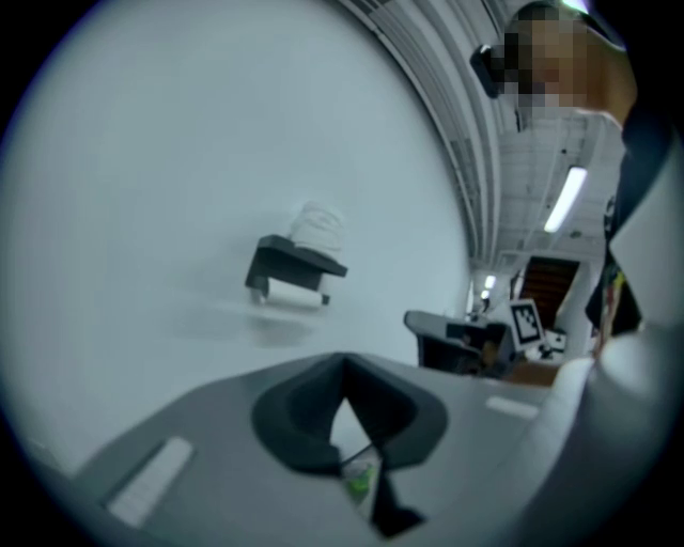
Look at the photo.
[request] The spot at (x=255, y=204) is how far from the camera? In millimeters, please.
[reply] 279 mm, roughly.
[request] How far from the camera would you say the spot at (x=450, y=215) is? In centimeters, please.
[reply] Its depth is about 137.8 cm.
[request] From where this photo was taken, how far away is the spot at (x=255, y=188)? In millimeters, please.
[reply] The spot at (x=255, y=188) sits about 274 mm away.
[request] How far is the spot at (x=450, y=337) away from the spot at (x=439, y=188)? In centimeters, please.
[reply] 136.1 cm or so.
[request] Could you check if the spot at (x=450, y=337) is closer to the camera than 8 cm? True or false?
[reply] false
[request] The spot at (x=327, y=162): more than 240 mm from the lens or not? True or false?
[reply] true
